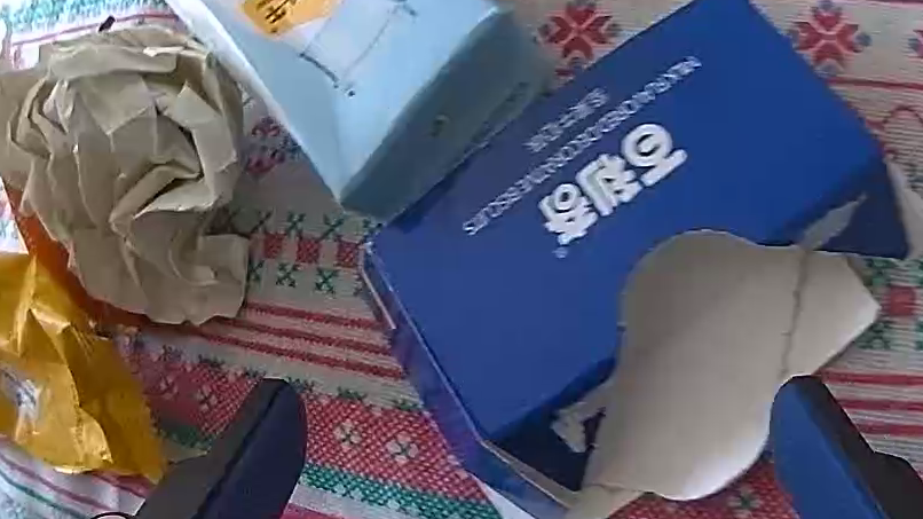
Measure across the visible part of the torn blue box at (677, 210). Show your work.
Real span ≈ 9.7 cm
Endpoints: (426, 404), (832, 92)
Apparent span = √((832 - 426)² + (404 - 92)²) = 512 px
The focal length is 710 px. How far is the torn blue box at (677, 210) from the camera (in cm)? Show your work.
Distance from the camera = focal length · real span / apparent span = 710 · 9.7 / 512 = 13.5 cm
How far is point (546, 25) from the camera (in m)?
0.161
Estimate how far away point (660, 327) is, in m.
0.138
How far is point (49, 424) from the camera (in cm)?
15.4
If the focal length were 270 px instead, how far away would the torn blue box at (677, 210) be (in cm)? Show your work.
Distance from the camera = focal length · real span / apparent span = 270 · 9.7 / 512 = 5.1 cm
